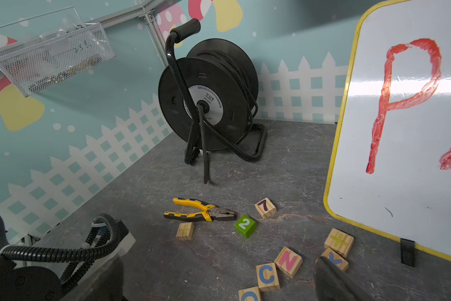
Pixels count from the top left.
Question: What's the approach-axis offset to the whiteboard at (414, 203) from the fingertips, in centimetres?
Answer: 14.0 centimeters.

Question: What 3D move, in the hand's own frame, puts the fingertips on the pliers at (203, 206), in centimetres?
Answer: 3.8 centimeters to the left, then 19.4 centimeters down, then 29.0 centimeters forward.

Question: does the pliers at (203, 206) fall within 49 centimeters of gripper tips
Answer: Yes.

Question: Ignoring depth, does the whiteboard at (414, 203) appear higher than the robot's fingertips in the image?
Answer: Yes.

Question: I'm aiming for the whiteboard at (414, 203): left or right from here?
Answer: Right.

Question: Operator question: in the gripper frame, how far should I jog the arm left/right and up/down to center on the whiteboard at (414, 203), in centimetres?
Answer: 24.6 centimeters to the right, then 6.9 centimeters down.

